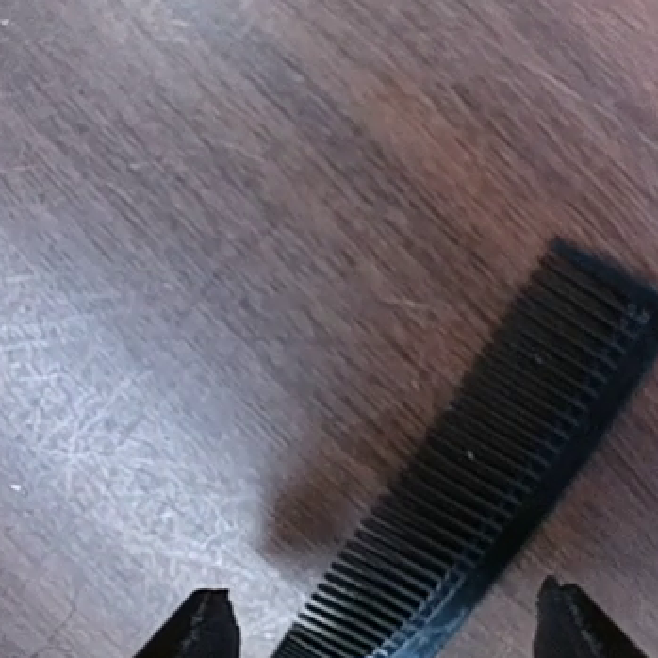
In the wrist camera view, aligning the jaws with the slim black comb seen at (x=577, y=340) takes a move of 3.0 cm right and 3.9 cm up.
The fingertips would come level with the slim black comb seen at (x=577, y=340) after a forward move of 2.3 cm.
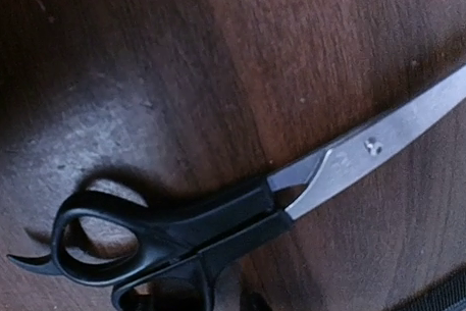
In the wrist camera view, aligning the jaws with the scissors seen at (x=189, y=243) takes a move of 0.2 cm left and 2.6 cm up.
